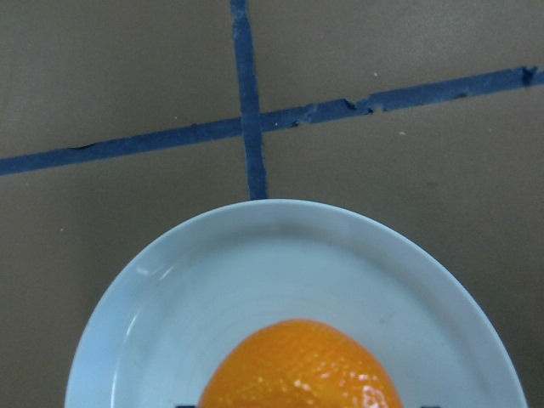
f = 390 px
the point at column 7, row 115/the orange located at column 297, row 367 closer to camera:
orange located at column 297, row 367
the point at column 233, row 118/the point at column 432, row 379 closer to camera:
point at column 432, row 379
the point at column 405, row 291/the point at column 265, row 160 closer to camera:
point at column 405, row 291
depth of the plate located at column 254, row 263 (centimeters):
18
